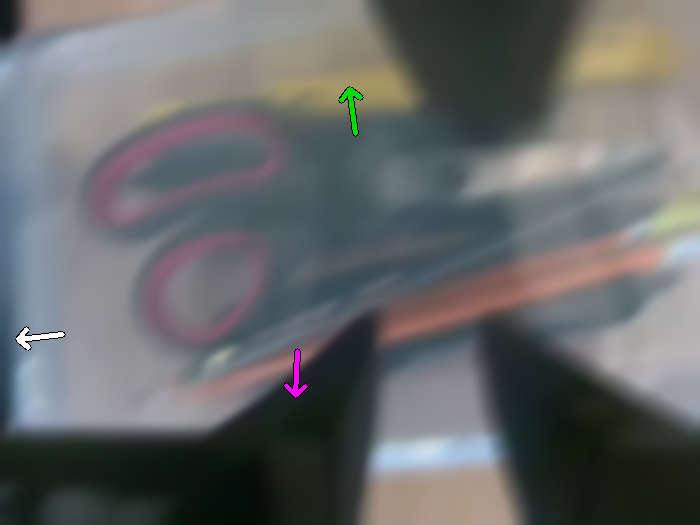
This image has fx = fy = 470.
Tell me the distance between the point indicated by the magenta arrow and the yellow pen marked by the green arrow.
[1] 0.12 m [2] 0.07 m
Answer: [1] 0.12 m
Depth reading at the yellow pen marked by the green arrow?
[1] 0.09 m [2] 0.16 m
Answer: [2] 0.16 m
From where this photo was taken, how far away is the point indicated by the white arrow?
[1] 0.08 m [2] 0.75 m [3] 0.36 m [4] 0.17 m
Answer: [4] 0.17 m
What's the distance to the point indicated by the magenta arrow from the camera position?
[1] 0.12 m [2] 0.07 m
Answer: [2] 0.07 m
